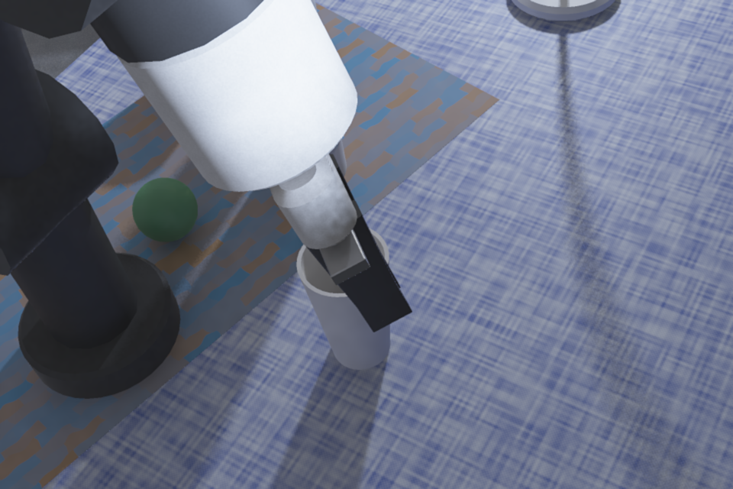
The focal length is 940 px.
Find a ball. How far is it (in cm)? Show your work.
Position in the image: (165, 209)
Endpoints: (132, 209), (197, 209)
Apparent size = 197 − 132 = 65 px
Actual size ≈ 5.5 cm
Depth = focal length × actual size ÷ apparent size = 940 × 5.5 ÷ 65 = 79.5 cm
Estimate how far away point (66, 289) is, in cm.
68.0
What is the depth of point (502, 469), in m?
0.669
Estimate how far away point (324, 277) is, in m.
0.710
